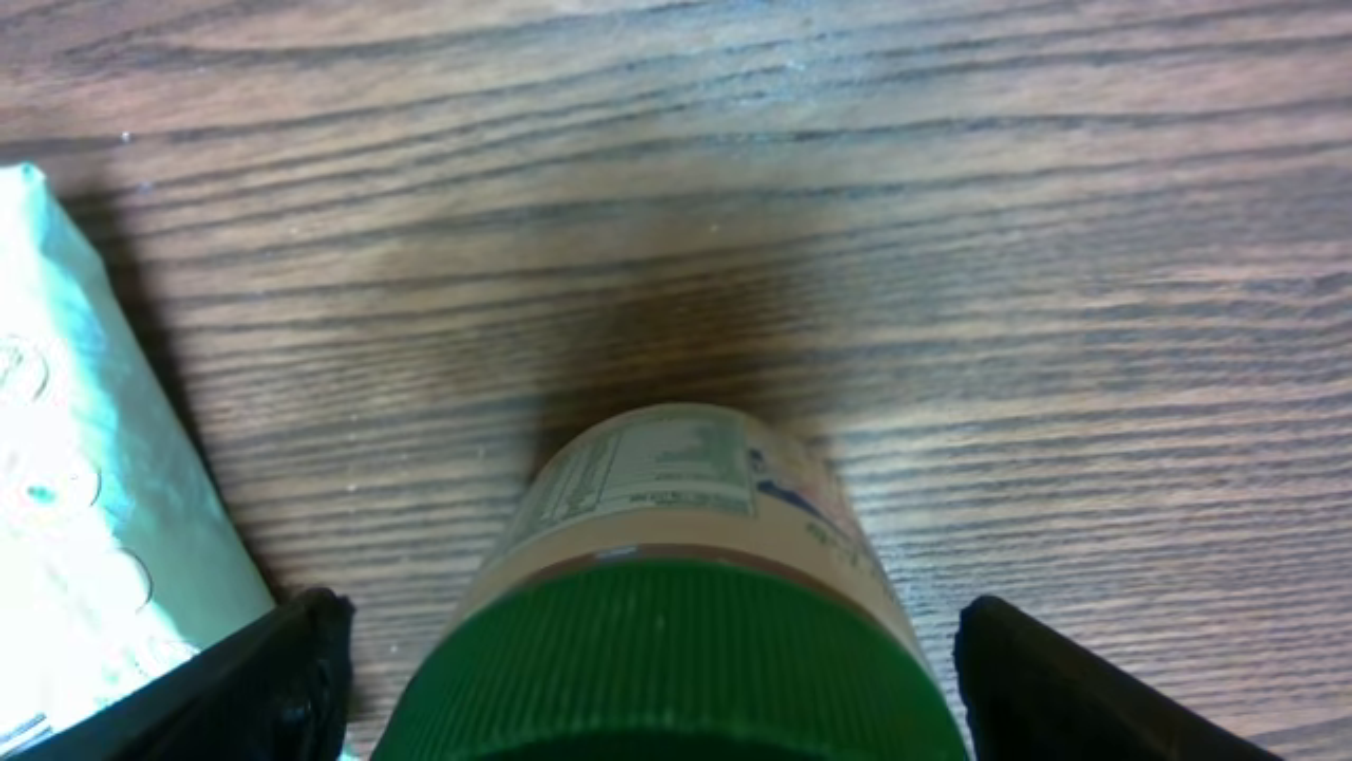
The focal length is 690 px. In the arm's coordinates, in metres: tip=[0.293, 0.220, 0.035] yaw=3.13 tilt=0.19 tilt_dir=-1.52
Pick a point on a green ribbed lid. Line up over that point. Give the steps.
Green ribbed lid: at (655, 658)
Going straight down, the gripper lands at: (672, 503)
Offset right in the picture ≈ -0.001 m
Offset up in the picture ≈ 0.017 m, ignoring height (the point only appears below the landing spot because of the viewpoint)
Picture right, in the arm's axes = (cos(yaw), sin(yaw)) = (cos(3.13), sin(3.13)) = (-1.000, 0.012)
Picture up, in the arm's axes = (-sin(yaw), cos(yaw)) = (-0.012, -1.000)
Move = offset right × picture right + offset up × picture up = -0.001 × (-1.000, 0.012) + 0.017 × (-0.012, -1.000) = (0.001, -0.017) m
Target = tip + move = (0.293, 0.220) + (0.001, -0.017) = (0.294, 0.203) m
Length of the move = √(0.001² + (-0.017)²) = 0.017 m
Lined up to begin with (within 0.02 m)? 0.017 < 0.02, so yes
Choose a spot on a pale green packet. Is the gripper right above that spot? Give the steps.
Pale green packet: at (129, 573)
Going straight down, the gripper lands at: (672, 503)
Offset right in the picture ≈ -0.092 m
Offset up in the picture ≈ -0.005 m
Picture right, in the arm's axes = (cos(yaw), sin(yaw)) = (cos(3.13), sin(3.13)) = (-1.000, 0.012)
Picture up, in the arm's axes = (-sin(yaw), cos(yaw)) = (-0.012, -1.000)
Move = offset right × picture right + offset up × picture up = -0.092 × (-1.000, 0.012) + (-0.005) × (-0.012, -1.000) = (0.092, 0.004) m
Target = tip + move = (0.293, 0.220) + (0.092, 0.004) = (0.385, 0.224) m
Length of the move = √(0.092² + 0.004²) = 0.092 m
Lined up (within 0.02 m)? 0.092 ≥ 0.02, so no
